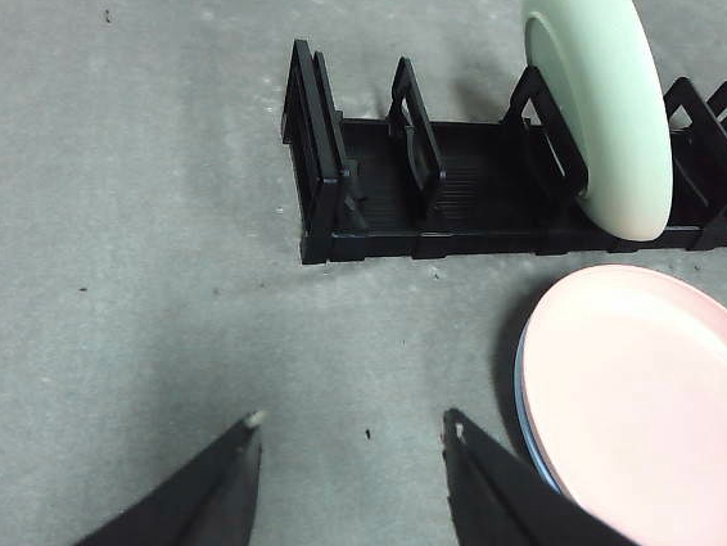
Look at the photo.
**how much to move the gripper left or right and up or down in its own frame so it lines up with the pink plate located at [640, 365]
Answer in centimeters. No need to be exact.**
right: 18 cm, down: 11 cm

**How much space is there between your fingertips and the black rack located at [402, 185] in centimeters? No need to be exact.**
31 cm

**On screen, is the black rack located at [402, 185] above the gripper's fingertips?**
yes

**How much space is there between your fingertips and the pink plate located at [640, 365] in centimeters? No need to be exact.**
31 cm

